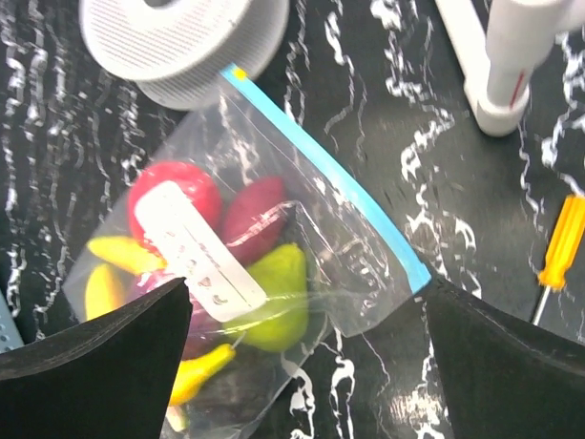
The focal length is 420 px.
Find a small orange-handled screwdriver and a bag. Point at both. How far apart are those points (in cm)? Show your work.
Small orange-handled screwdriver: pixel (577, 205), depth ≈ 29.4 cm
Bag: pixel (245, 217), depth ≈ 31.4 cm
Gap in the image plane ≈ 24.1 cm
Depth gap = 31.4 - 29.4 = 2.0 cm
Straight-line distance = sqrt(gap in the image plane^2 + depth gap^2) = sqrt(24.1^2 + 2.0^2) = 24.2 cm
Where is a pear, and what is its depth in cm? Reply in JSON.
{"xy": [271, 324], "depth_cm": 30.4}
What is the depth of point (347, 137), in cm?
37.4
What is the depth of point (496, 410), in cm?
9.2
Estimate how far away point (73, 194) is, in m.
0.471
